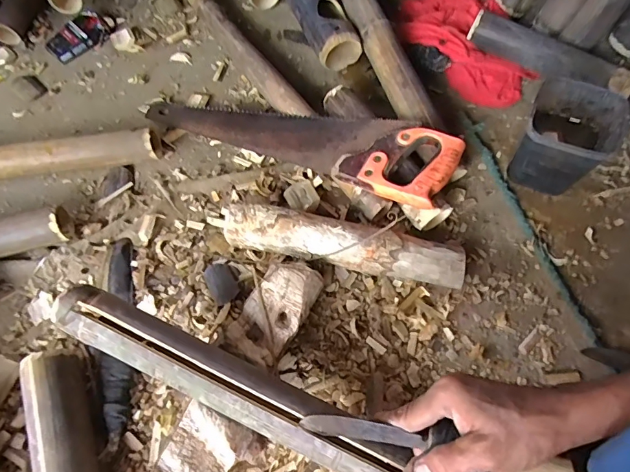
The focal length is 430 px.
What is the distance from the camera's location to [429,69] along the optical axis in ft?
2.430

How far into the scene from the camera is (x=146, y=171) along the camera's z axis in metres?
0.678

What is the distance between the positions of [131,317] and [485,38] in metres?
0.683

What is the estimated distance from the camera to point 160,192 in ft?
2.152

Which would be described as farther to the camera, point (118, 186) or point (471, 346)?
point (118, 186)

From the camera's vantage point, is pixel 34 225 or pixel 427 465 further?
pixel 34 225

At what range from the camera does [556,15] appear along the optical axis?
28.89 inches

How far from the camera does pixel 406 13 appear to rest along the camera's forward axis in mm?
828

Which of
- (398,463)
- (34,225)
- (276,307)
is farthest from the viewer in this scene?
(34,225)

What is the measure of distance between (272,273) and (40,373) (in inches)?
11.01

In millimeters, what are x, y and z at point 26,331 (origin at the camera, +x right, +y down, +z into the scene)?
(-377, 125, 565)

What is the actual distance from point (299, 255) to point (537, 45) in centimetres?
51.2

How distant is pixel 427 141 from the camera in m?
0.598

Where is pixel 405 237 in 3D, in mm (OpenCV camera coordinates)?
(118, 2, 561)

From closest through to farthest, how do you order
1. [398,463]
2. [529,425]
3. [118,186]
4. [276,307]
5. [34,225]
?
[529,425]
[398,463]
[276,307]
[34,225]
[118,186]

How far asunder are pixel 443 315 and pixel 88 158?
555mm

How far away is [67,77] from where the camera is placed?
0.775m

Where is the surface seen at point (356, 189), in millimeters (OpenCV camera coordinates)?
(59, -66, 613)

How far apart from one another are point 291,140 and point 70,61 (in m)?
0.469

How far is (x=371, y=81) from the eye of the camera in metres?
0.752

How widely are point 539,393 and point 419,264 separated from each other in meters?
0.221

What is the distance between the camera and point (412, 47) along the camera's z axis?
2.413 feet

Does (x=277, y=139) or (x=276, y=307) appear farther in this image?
(x=277, y=139)
